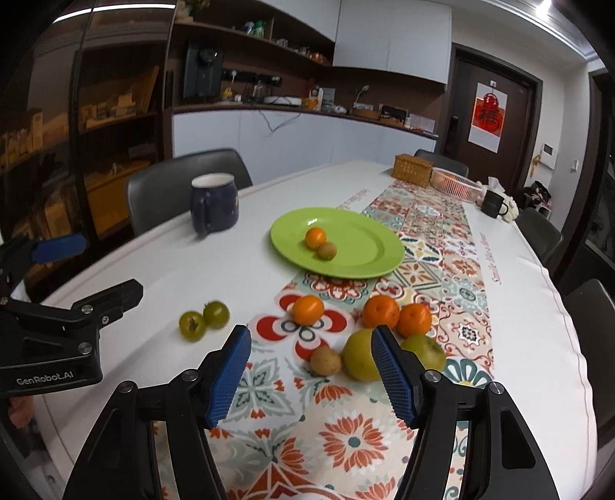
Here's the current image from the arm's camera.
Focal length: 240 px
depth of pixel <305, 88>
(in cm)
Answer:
189.9
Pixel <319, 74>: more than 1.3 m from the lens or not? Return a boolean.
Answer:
True
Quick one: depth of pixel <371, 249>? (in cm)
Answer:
38.6
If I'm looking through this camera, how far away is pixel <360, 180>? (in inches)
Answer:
31.1
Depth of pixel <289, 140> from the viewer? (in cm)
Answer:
141.5
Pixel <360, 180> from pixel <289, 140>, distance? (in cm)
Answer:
87.3
